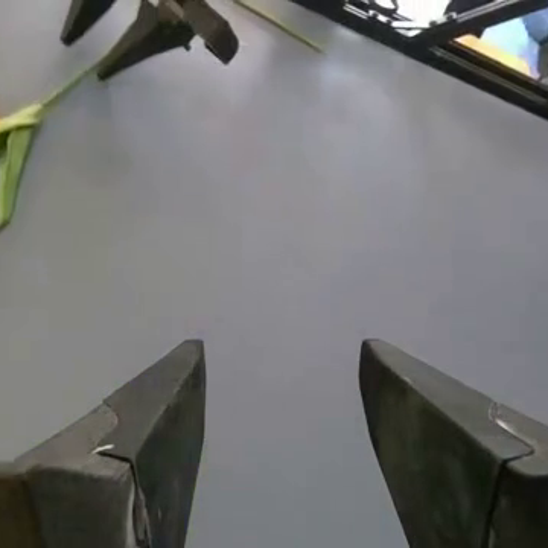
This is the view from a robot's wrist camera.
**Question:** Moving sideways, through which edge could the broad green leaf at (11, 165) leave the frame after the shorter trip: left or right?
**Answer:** Left

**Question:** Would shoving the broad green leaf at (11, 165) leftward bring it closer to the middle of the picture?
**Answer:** No

